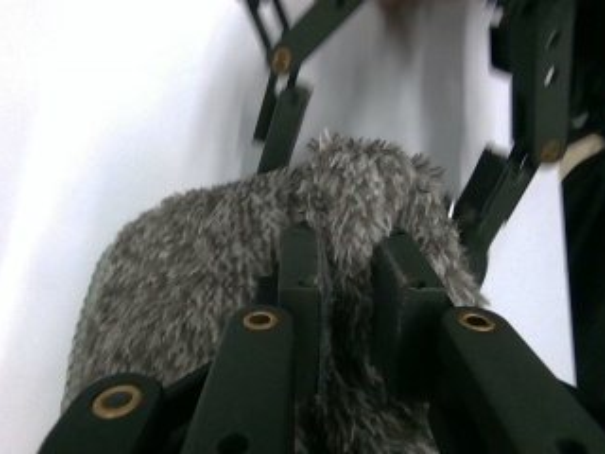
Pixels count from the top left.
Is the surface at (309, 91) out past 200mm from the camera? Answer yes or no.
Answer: No
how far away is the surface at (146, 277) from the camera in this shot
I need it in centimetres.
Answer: 9.4cm
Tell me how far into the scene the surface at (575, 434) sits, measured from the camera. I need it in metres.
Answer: 0.046m
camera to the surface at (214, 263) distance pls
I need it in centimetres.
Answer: 9.0cm
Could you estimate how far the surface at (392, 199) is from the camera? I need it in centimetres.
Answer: 9.1cm
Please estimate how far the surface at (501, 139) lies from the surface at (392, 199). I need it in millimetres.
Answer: 120mm
